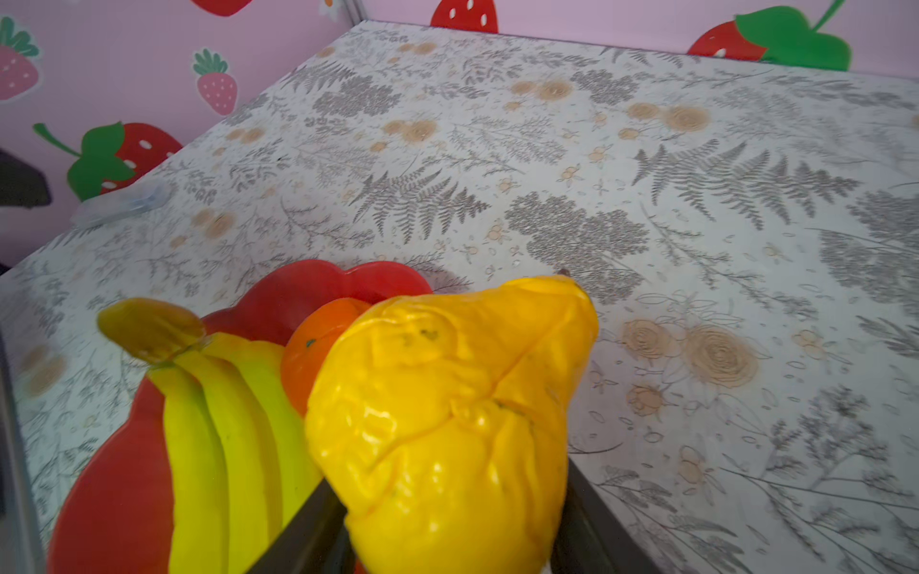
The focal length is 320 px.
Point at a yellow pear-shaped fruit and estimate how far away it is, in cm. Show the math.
Pixel: (448, 379)
Endpoints: (306, 425), (565, 425)
Span in the image = 565 - 306 = 259 px
Physical span: about 5.8 cm
Depth = focal length * physical span / span in the image = 320 * 5.8 / 259 = 7.2 cm
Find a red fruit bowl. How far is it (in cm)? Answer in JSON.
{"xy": [113, 531], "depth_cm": 19.0}
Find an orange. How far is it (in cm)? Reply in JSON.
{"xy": [320, 329], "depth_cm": 19.2}
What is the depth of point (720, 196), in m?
0.270
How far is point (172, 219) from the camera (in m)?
0.419
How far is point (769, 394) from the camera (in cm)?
19.0
